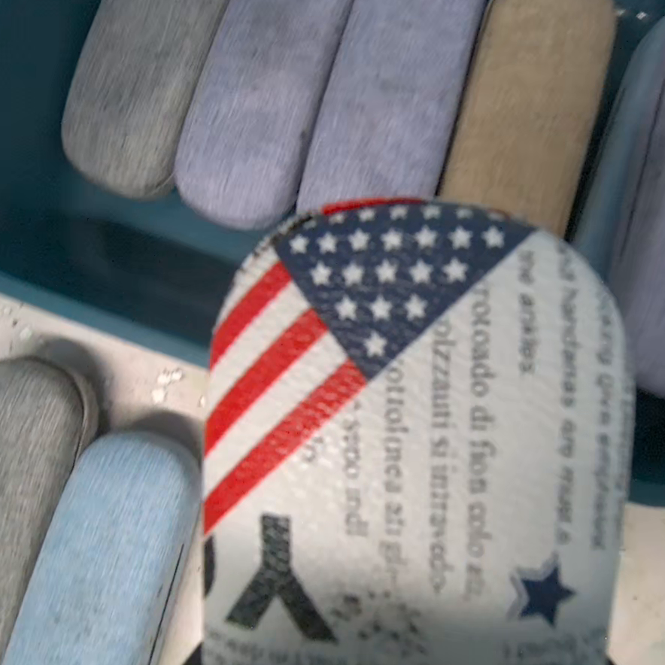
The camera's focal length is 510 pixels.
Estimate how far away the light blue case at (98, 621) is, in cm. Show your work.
True size ≈ 6.4 cm
Edges: (24, 598), (161, 641)
Size in pixels = √((161 - 24)² + (641 - 598)²) = 144 px
Depth = focal length · true size / size in pixels = 510 · 6.4 / 144 = 22.7 cm
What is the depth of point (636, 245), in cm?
19.8
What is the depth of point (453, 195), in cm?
23.1
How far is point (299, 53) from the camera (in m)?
0.241
